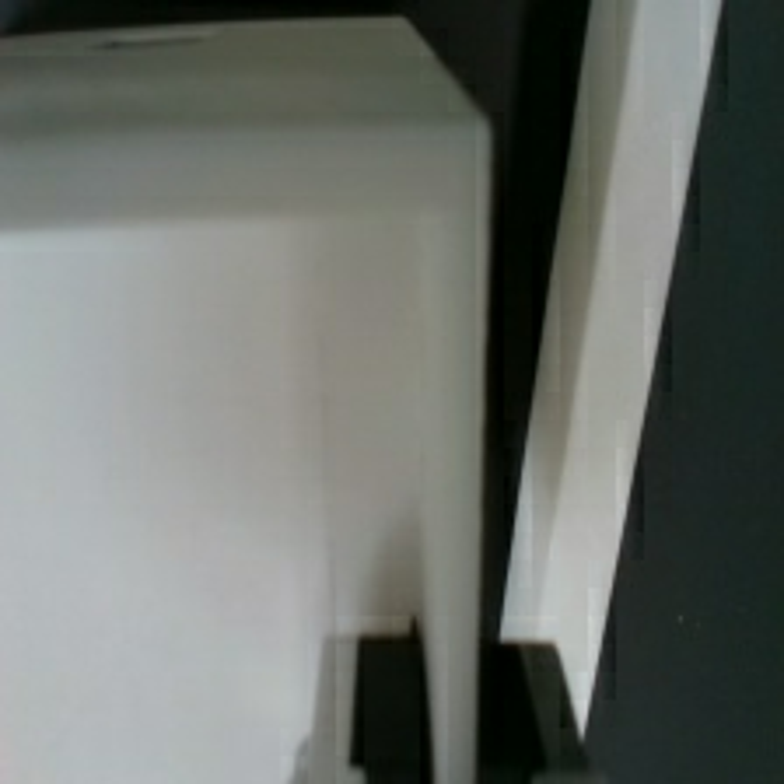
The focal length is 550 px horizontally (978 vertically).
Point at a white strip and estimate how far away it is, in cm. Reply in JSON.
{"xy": [645, 64], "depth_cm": 13.7}
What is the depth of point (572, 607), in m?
0.169
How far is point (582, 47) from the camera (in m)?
0.161
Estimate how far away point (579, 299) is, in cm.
15.8
